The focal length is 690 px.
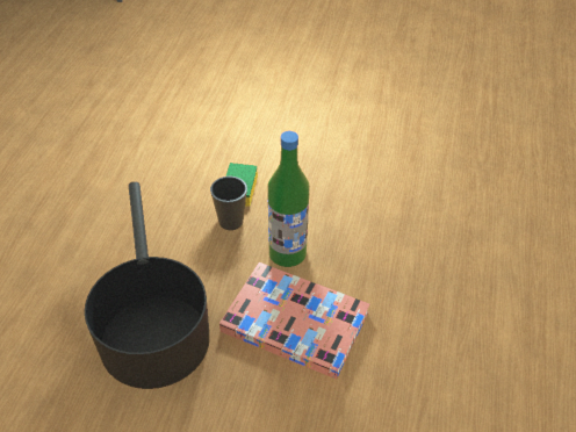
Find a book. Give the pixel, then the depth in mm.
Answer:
(295, 319), 1232 mm

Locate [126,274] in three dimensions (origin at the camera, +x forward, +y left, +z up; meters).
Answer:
(1.224, 0.287, -0.104)

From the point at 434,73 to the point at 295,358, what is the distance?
3.115 ft

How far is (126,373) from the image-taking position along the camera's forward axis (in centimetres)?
113.3

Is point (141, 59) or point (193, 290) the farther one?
point (141, 59)

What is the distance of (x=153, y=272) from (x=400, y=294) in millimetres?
464

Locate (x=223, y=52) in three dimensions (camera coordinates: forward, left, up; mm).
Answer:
(1852, 171, 435)

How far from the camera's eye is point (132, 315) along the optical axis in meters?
1.263

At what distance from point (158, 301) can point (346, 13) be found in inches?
43.78

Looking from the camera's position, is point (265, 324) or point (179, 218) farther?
point (179, 218)

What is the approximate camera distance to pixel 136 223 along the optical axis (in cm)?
125.2

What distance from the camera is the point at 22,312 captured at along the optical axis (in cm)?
127.0

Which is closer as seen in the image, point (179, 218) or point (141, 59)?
point (179, 218)

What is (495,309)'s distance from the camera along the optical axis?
4.213 ft

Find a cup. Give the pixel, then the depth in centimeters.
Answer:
(234, 209), 136.1 centimeters

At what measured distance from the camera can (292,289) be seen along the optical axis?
127.9 cm

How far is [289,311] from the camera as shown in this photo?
1244 mm

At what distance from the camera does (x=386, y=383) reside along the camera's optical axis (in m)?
1.174

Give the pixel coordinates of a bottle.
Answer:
(288, 207)

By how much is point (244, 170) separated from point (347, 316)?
16.85 inches

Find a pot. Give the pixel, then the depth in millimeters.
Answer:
(148, 315), 1264 millimeters
